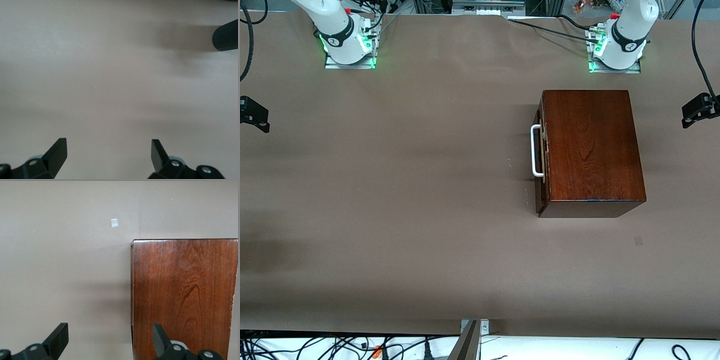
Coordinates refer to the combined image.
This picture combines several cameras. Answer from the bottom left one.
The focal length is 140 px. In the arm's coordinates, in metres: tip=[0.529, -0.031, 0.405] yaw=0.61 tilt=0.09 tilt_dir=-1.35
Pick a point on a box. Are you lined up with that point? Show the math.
Box: at (186, 296)
Where the gripper would land: (121, 269)
Error right in the image ≈ 0.172 m
Error up in the image ≈ -0.038 m
Image right, in the arm's axes = (cos(yaw), sin(yaw)) = (cos(0.61), sin(0.61)) = (0.820, 0.573)
Image up, in the arm's axes = (-sin(yaw), cos(yaw)) = (-0.573, 0.820)
Move = error right × image right + error up × image up = 0.172 × (0.820, 0.573) + (-0.038) × (-0.573, 0.820) = (0.163, 0.067) m
New position = tip + move = (0.529, -0.031) + (0.163, 0.067) = (0.692, 0.036) m
Length of the move = √(0.163² + 0.067²) = 0.176 m
Lined up (within 0.02 m)? 0.176 ≥ 0.02, so no
